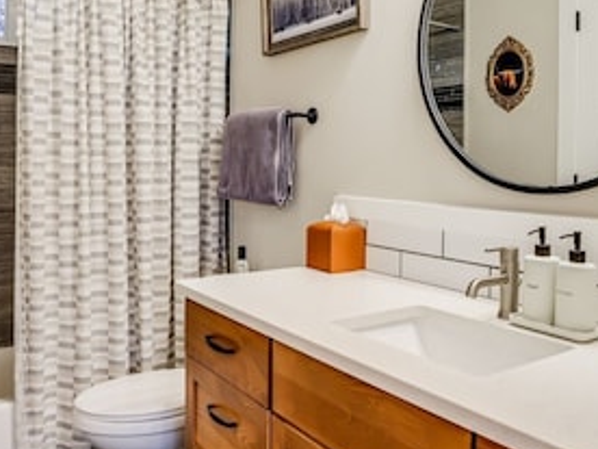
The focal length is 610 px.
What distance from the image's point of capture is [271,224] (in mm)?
2356

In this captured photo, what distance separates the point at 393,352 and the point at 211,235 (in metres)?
1.60

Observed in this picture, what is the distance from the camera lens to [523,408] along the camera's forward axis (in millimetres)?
876

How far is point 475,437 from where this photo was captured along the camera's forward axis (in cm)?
89

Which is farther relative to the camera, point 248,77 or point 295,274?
point 248,77

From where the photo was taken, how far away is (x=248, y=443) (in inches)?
56.5

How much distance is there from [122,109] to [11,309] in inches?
46.7

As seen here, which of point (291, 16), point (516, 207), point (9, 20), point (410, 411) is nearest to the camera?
point (410, 411)

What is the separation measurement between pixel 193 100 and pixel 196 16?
349 millimetres

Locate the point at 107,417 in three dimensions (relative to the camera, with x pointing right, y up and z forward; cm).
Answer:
(-59, -59, 193)

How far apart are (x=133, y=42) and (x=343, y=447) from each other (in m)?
1.81

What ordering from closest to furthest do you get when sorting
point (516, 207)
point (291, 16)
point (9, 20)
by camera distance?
point (516, 207), point (291, 16), point (9, 20)

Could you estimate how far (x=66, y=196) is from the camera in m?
2.28

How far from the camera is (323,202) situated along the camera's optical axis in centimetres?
208

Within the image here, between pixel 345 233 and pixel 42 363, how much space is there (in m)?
1.28

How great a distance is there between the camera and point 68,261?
2.31m

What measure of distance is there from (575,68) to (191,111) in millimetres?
1546

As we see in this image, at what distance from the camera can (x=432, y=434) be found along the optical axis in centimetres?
95

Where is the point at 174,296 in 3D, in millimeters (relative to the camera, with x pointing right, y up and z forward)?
(-512, -286, 2531)

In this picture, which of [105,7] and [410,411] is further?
[105,7]

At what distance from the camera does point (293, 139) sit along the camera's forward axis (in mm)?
2187

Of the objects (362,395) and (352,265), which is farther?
(352,265)

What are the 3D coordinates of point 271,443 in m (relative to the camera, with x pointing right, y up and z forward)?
(-0.06, -0.46, 1.34)
